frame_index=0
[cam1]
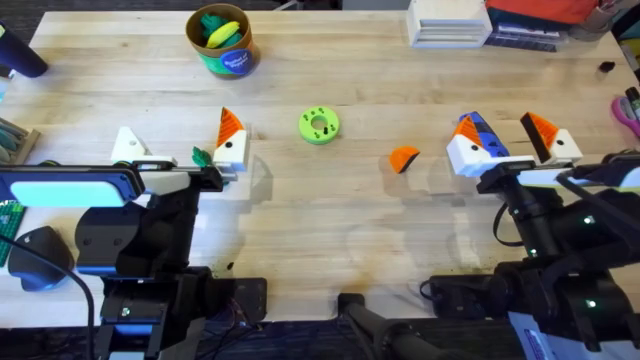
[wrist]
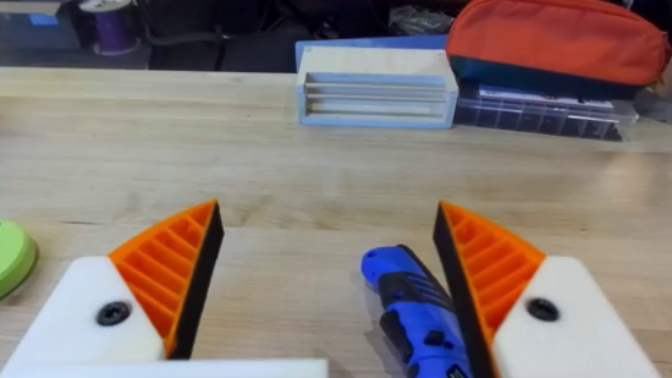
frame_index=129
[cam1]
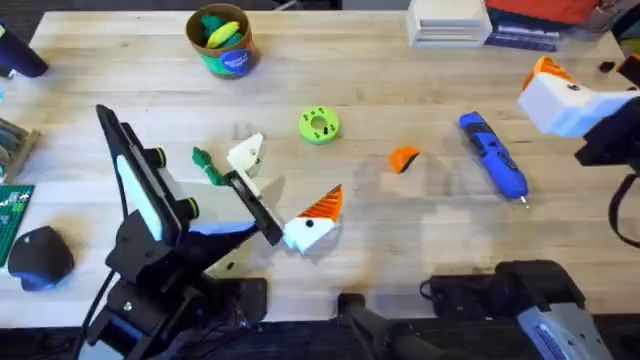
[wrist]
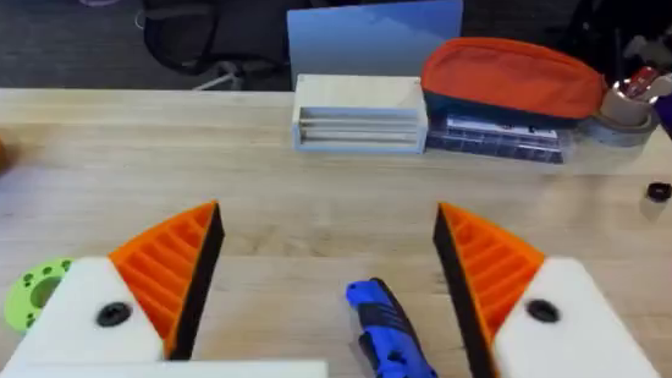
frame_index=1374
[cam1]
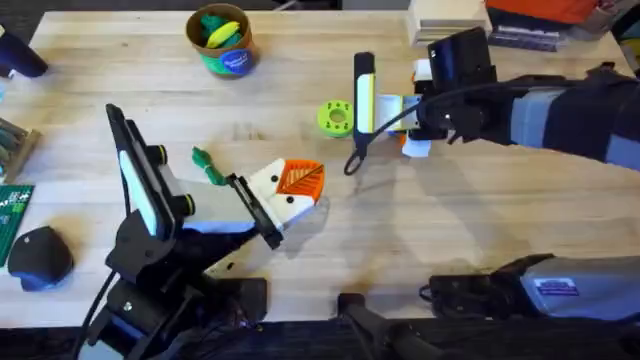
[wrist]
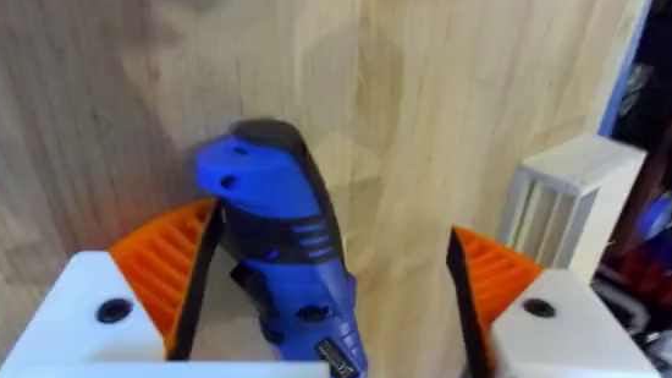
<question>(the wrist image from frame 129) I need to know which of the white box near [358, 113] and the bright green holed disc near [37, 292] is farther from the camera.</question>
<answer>The white box</answer>
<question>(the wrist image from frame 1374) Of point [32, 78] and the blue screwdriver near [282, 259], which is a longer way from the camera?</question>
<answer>The blue screwdriver near [282, 259]</answer>
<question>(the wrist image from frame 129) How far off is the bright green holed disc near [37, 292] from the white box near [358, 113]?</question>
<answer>44 cm</answer>
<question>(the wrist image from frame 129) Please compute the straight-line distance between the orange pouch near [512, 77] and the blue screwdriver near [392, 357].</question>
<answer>40 cm</answer>
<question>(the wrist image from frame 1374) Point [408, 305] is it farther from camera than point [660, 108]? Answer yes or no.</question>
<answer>No</answer>
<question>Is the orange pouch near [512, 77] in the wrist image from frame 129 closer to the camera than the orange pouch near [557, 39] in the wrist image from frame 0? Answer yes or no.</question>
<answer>No</answer>
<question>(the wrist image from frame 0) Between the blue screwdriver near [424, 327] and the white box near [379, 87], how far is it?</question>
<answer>31 cm</answer>
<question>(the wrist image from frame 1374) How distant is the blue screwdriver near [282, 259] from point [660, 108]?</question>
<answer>126 cm</answer>
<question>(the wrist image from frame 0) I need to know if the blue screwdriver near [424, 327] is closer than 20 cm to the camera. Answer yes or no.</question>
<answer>No</answer>
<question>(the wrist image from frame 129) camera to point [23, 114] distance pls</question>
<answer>68 cm</answer>
